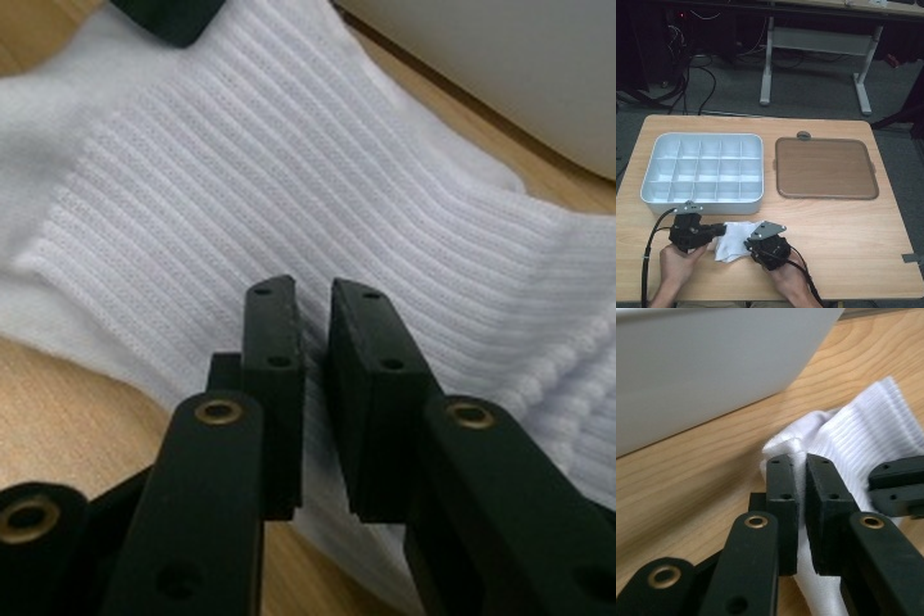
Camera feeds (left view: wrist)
Q1. How far from point x=434, y=440 is the ribbed cuff at pixel x=237, y=193? Reply in plain English.
A1. A straight line from the ribbed cuff at pixel x=237, y=193 to point x=434, y=440 would be 0.070 metres long.

Q2. Give an estimate of the distance between point x=488, y=455 and point x=288, y=170. Reply in plain English.
A2. The Euclidean distance from point x=488, y=455 to point x=288, y=170 measures 0.077 metres.

Q3. Compare the depth of point x=288, y=170 and point x=434, y=440. Which is farther? Reply in plain English.
A3. Looking at point x=288, y=170 and point x=434, y=440, the one further back is point x=288, y=170.

